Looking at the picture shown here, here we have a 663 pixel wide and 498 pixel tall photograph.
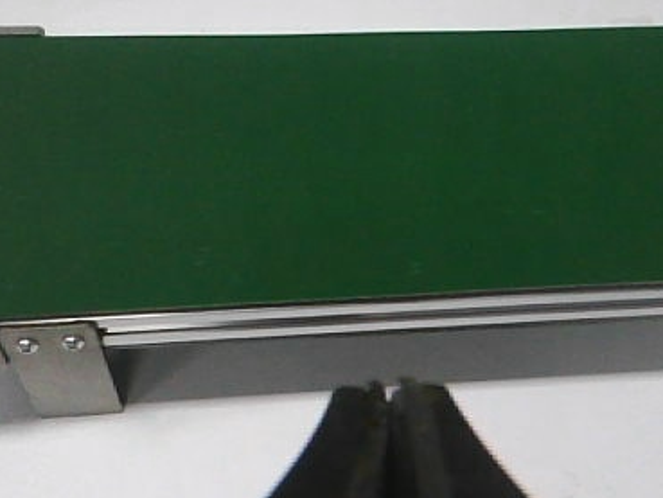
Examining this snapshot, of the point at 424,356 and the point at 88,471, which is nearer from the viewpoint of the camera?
the point at 88,471

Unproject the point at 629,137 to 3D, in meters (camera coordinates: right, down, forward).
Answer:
(0.129, -0.048, 0.376)

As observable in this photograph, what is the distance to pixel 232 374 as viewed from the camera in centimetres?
38.4

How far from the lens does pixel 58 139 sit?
369mm

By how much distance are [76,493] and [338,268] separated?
0.445 ft

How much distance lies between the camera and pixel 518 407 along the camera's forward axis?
37.6cm

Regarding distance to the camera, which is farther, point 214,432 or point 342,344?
point 342,344

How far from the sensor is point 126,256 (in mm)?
335

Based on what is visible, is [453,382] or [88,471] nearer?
[88,471]

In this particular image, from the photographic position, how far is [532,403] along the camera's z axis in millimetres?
377

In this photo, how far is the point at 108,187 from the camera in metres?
0.354

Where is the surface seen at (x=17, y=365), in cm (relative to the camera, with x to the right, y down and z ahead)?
(-11.6, 4.3, 33.6)

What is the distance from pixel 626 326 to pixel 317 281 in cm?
16.0

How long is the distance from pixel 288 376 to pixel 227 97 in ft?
0.405

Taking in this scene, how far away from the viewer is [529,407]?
0.376 metres

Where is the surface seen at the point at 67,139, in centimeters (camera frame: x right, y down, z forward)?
(-10.8, -4.5, 36.9)

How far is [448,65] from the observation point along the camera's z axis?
1.313 ft

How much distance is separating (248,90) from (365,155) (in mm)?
63

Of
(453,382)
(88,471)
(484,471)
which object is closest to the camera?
(484,471)

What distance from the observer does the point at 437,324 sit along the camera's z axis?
338mm

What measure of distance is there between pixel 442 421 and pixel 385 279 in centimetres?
23.0

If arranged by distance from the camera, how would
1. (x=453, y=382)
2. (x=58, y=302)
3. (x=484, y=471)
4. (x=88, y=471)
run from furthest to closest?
1. (x=453, y=382)
2. (x=88, y=471)
3. (x=58, y=302)
4. (x=484, y=471)

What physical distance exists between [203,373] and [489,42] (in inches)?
7.88
